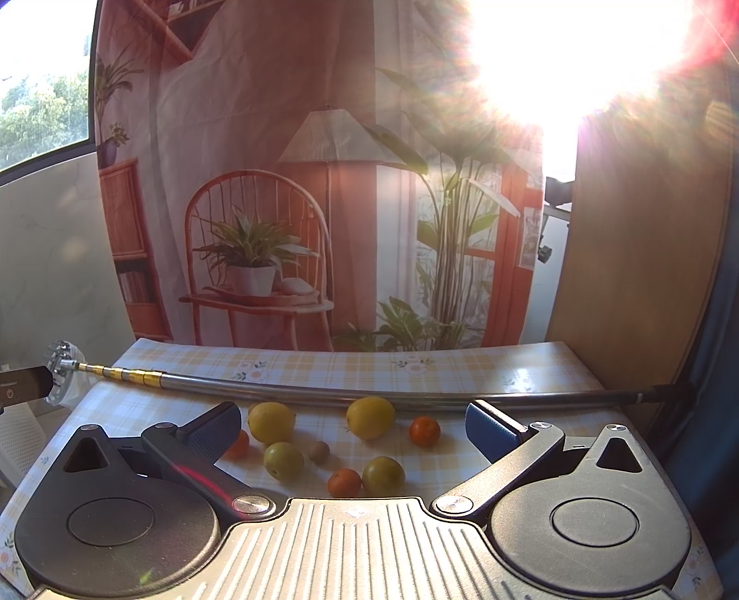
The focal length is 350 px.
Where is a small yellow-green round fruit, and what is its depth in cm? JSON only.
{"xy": [370, 415], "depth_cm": 41.7}
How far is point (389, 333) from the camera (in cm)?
90.6
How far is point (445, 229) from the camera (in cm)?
74.8
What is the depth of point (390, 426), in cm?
43.2
